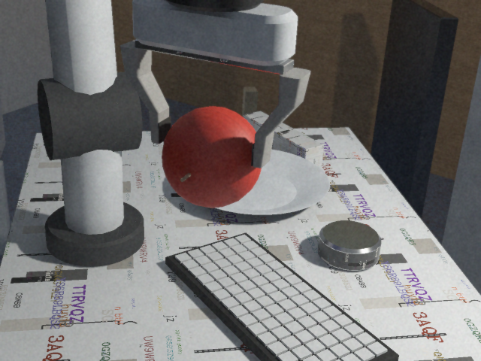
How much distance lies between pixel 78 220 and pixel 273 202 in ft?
1.044

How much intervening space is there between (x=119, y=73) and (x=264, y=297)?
338 millimetres

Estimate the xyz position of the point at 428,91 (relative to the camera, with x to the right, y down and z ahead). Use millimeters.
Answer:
(616, -292, 2247)

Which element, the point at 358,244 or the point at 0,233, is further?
the point at 0,233

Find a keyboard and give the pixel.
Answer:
[273, 304]

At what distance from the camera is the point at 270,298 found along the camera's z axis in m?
0.835

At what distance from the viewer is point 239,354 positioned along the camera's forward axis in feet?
2.505

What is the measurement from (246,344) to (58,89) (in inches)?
14.73

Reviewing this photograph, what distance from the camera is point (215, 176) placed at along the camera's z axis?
18.52 inches

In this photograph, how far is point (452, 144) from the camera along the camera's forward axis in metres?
3.318

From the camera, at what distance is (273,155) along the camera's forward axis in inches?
47.39

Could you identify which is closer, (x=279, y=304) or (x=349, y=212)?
(x=279, y=304)

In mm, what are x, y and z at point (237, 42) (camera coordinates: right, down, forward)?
(-2, -86, 430)

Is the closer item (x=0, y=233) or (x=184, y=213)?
(x=184, y=213)

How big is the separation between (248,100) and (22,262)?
6.128 feet

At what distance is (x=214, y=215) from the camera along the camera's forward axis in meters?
1.043

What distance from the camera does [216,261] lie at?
89.9 centimetres

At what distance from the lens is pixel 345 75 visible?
350.9 centimetres
